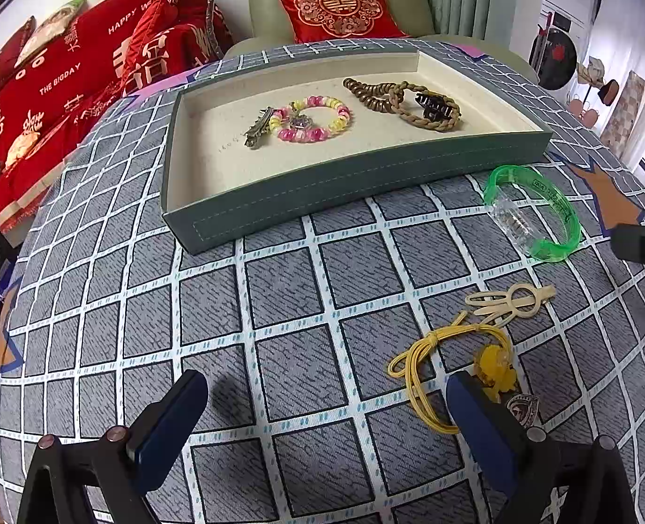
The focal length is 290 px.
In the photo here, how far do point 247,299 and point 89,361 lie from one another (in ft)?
0.352

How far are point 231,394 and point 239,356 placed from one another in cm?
1.7

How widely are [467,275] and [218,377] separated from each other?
0.427 feet

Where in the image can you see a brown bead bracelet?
[370, 95]

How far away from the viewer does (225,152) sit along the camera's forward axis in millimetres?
205

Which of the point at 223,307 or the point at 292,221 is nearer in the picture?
the point at 223,307

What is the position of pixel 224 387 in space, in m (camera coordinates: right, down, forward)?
(-0.043, 0.054, 0.111)

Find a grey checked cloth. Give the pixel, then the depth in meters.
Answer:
(286, 307), 0.132 meters

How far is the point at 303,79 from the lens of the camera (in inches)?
10.82

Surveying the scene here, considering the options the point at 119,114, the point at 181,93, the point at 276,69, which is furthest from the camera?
the point at 119,114

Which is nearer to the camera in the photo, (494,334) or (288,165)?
(494,334)

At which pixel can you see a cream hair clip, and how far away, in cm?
(510, 299), 12.1 cm

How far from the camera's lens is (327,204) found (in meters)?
0.160

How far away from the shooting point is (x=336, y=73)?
28.0 centimetres

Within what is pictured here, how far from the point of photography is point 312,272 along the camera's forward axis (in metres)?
0.142

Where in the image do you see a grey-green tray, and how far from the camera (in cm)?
[323, 189], 14.9 cm

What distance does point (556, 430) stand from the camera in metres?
0.085

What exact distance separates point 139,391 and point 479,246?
19.5cm

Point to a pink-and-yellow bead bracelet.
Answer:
(318,118)

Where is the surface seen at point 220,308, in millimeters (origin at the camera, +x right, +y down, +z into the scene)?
(-50, 22, 134)

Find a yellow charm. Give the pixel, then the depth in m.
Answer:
(494, 371), 0.101 m

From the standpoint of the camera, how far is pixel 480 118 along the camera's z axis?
23.0cm

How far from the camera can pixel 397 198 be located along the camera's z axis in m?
0.169
